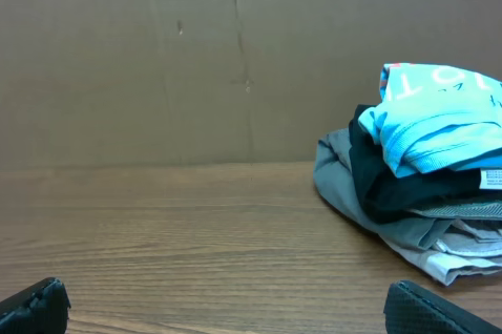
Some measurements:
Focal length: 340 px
Q: I need to line up with the white tag at (x=496, y=178). How far sideways?
A: 9.4 inches to the right to line up with the white tag at (x=496, y=178).
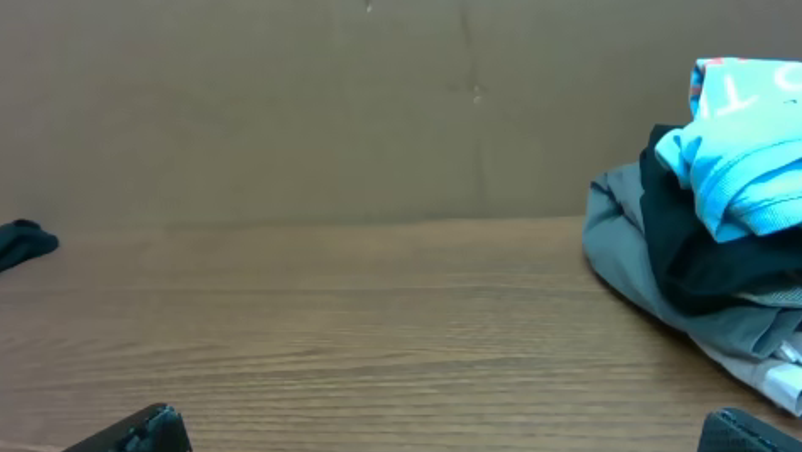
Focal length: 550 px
Q: I need to line up with the grey garment at (x=748, y=329). How far sideways?
A: 7.2 inches to the right to line up with the grey garment at (x=748, y=329).
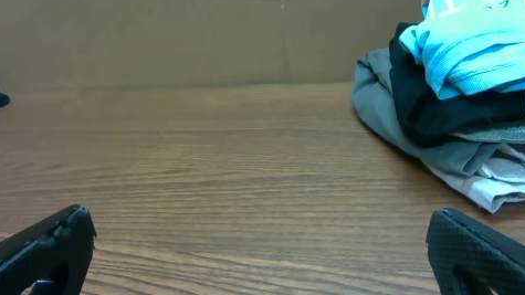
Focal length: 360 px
Q: I need to line up with the light blue T-shirt at (x=500, y=40). How far sideways?
A: 8.5 inches to the right to line up with the light blue T-shirt at (x=500, y=40).
